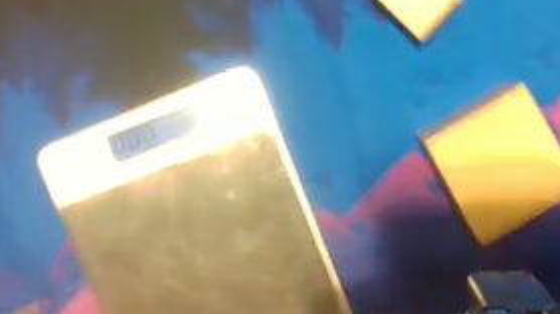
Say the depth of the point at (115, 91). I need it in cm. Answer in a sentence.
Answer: From the viewpoint of this photo, the point at (115, 91) is 42.7 centimeters away.
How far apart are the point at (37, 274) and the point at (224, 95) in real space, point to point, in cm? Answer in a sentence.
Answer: Measured point to point, the point at (37, 274) and the point at (224, 95) are 12.1 centimeters apart.
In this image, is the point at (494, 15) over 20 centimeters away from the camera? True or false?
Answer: true
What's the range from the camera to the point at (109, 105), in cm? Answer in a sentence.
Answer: In this image, the depth of the point at (109, 105) is roughly 42.8 centimeters.
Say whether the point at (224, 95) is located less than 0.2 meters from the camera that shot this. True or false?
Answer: false
